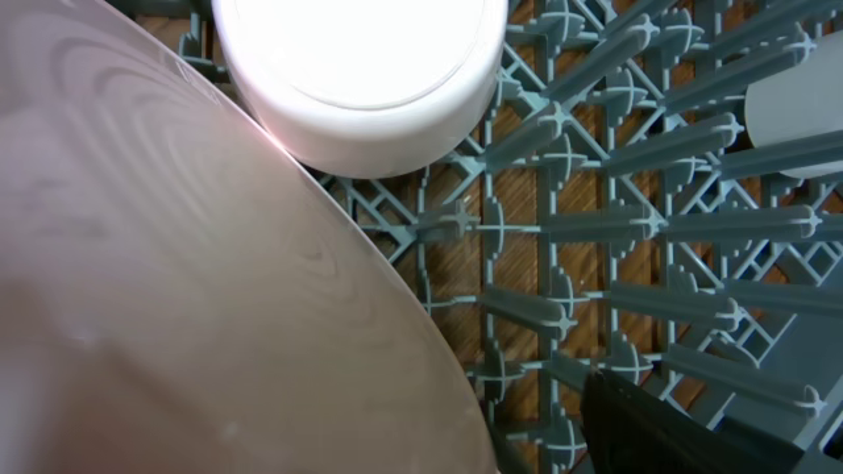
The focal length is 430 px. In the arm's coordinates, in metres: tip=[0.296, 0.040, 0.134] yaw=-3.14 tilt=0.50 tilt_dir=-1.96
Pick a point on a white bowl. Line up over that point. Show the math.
White bowl: at (364, 73)
Where the gripper would land: (365, 308)
Offset right in the picture: about -0.009 m
Offset up in the picture: about 0.087 m
Picture right, in the arm's axes = (cos(yaw), sin(yaw)) = (cos(-3.14), sin(-3.14)) = (-1.000, -0.002)
Picture up, in the arm's axes = (-sin(yaw), cos(yaw)) = (0.002, -1.000)
Move = offset right * picture right + offset up * picture up = -0.009 * (-1.000, -0.002) + 0.087 * (0.002, -1.000) = (0.009, -0.087) m
New position = tip + move = (0.296, 0.040) + (0.009, -0.087) = (0.305, -0.047) m
Length of the move = sqrt(0.009^2 + (-0.087)^2) = 0.087 m
Already lined up (within 0.02 m)? 0.087 >= 0.02, so no
